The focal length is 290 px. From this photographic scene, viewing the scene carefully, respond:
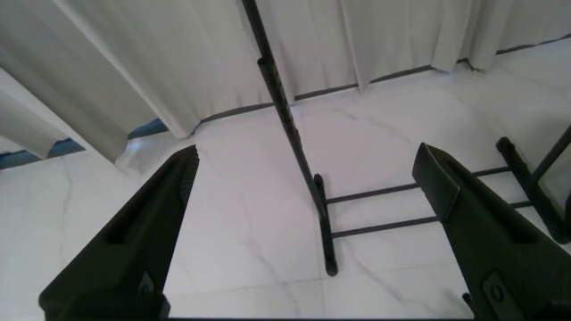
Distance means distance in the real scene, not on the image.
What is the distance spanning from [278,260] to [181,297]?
0.390 metres

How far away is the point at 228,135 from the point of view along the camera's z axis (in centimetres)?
148.7

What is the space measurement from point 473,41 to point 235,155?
1.182m

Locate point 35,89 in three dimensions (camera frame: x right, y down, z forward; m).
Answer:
(-1.042, -0.308, 1.202)

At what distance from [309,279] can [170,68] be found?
1.096 meters

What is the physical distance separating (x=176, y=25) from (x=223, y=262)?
3.200 feet

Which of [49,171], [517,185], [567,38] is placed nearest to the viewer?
[517,185]

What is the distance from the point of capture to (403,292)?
0.903 metres

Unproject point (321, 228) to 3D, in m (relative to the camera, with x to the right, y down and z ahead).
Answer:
(0.141, 0.242, 1.055)

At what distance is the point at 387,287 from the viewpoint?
3.025 ft

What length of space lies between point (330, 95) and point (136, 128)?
109.7 centimetres

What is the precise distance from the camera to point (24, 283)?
1.288 metres

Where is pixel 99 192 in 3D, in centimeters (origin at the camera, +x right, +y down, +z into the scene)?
(-94.9, 15.3, 148.3)

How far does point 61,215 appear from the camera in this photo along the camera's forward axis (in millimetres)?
1466

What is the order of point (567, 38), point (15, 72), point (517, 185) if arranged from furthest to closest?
point (567, 38) > point (15, 72) > point (517, 185)

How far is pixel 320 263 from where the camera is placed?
1.018 meters

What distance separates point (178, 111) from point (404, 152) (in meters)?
1.091

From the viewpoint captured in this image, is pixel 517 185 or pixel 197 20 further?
pixel 197 20

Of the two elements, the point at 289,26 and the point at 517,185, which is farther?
the point at 289,26

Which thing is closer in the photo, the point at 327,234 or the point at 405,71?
the point at 327,234

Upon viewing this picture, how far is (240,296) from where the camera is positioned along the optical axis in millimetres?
1024

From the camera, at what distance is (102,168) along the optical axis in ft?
5.187

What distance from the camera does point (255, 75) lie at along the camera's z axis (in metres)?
1.362
